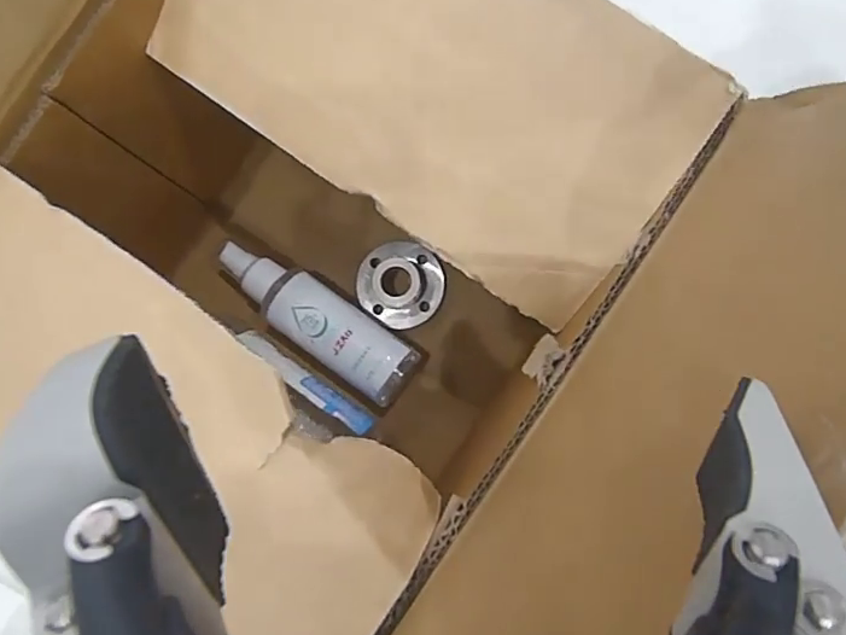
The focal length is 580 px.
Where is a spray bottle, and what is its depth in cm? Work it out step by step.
Pixel: (324, 328)
Opposite edges: (223, 252), (405, 384)
Span in pixels = √((405 - 223)² + (384 - 252)²) = 225 px
True span ≈ 13.4 cm
Depth = focal length × true span / span in pixels = 580 × 13.4 / 225 = 34.5 cm
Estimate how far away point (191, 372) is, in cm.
20.9
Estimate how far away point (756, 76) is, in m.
0.380
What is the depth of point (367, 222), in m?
0.371
